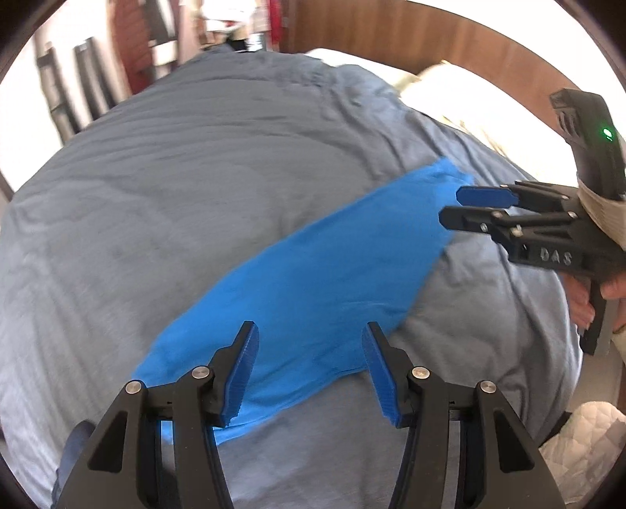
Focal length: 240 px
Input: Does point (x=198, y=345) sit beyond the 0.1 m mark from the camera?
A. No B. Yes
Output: B
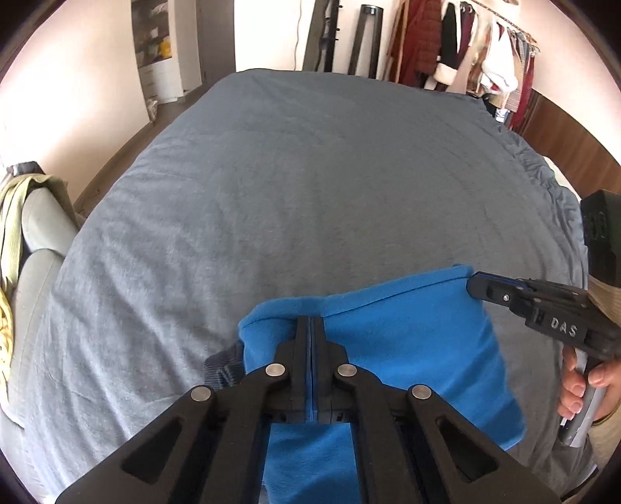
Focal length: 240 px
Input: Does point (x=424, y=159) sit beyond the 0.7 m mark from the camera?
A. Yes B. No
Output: B
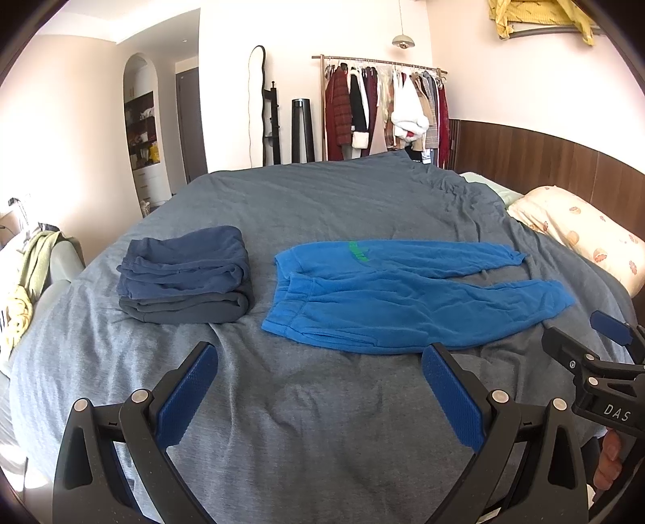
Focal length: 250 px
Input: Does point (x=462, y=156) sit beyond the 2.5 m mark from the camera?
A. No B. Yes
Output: A
